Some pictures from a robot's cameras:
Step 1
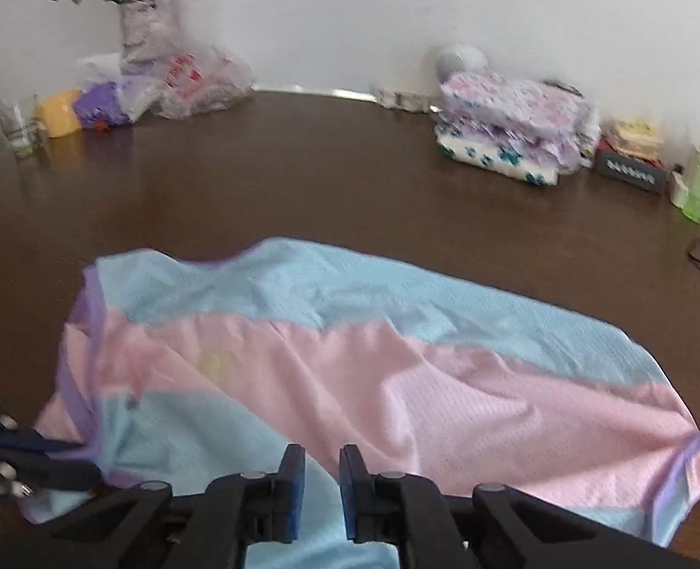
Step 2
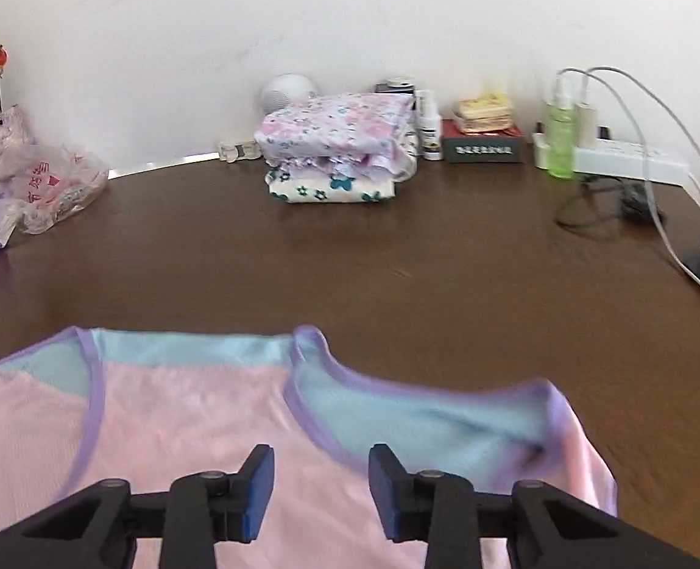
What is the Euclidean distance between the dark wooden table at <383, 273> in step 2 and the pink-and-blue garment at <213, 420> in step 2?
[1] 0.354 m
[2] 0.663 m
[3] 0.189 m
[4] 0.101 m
[3] 0.189 m
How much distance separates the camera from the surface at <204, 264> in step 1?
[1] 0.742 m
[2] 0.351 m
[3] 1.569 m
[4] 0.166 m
[2] 0.351 m
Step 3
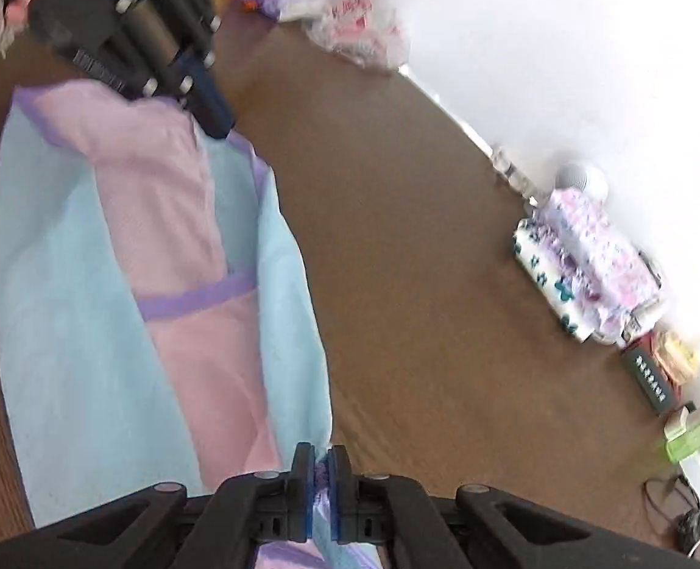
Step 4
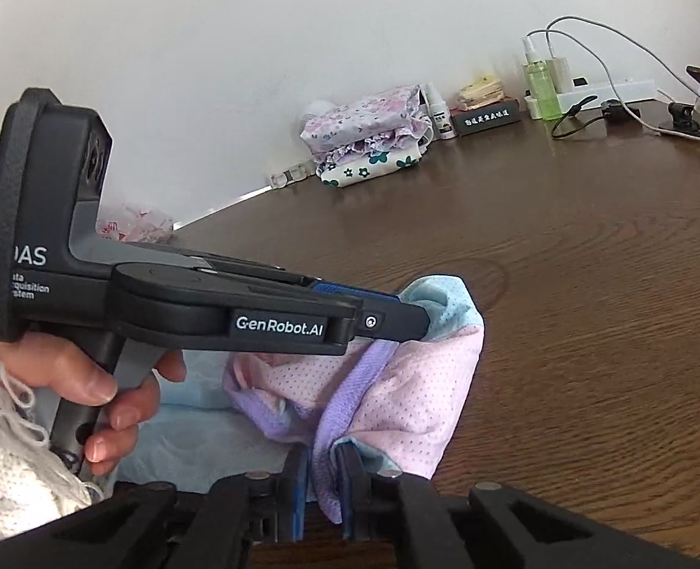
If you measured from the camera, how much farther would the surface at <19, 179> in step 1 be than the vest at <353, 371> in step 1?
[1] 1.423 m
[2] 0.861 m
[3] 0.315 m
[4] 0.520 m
[3] 0.315 m
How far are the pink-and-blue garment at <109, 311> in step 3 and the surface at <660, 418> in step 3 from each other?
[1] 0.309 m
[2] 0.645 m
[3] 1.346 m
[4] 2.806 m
[2] 0.645 m
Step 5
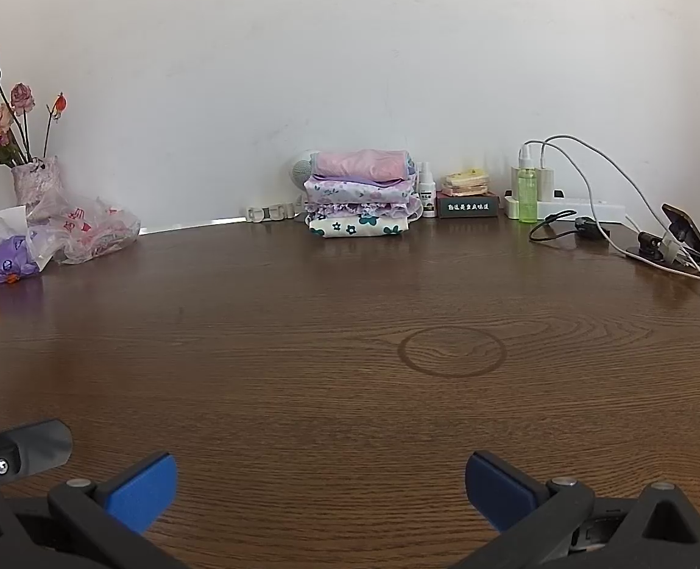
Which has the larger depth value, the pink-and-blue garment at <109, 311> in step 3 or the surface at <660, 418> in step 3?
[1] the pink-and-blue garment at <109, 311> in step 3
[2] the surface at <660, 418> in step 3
[2] the surface at <660, 418> in step 3
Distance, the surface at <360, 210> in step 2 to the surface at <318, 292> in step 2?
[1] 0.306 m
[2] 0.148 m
[2] 0.148 m
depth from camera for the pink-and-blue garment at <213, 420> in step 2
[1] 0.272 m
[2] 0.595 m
[1] 0.272 m
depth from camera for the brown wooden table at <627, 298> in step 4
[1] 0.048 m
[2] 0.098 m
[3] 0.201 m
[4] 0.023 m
[3] 0.201 m
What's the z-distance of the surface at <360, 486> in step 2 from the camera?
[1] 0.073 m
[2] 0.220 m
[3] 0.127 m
[2] 0.220 m
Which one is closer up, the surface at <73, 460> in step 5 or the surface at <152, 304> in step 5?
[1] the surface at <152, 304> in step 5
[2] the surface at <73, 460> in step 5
[2] the surface at <73, 460> in step 5
